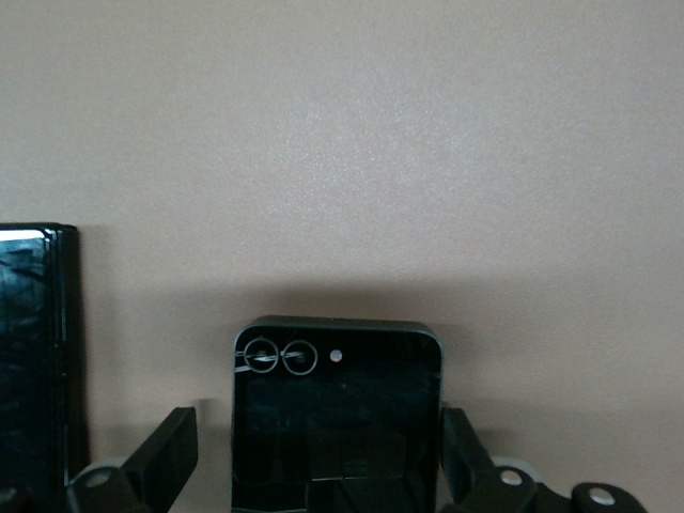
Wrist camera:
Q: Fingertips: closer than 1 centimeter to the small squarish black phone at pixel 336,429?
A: nope
